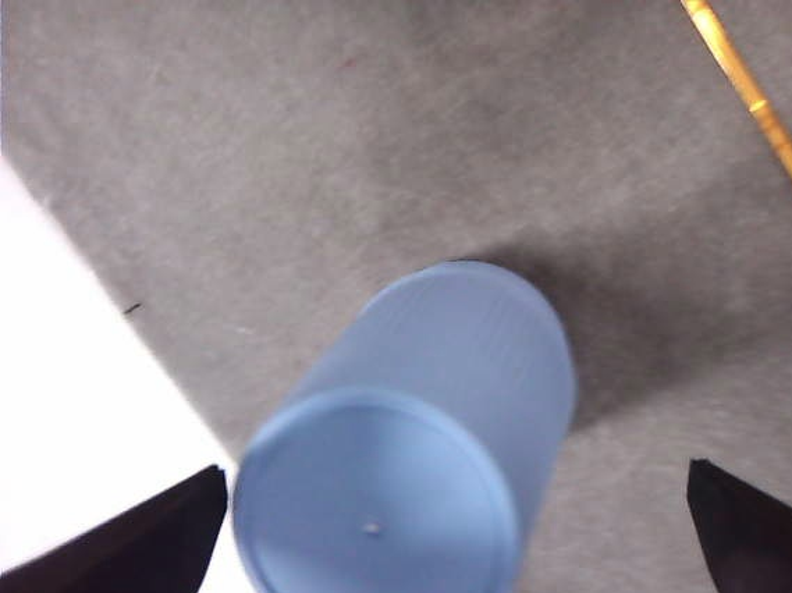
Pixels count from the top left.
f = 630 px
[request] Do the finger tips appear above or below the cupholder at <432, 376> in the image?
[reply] below
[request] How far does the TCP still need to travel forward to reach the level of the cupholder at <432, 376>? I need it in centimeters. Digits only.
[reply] 1
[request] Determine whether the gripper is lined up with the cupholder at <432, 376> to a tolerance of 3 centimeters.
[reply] yes
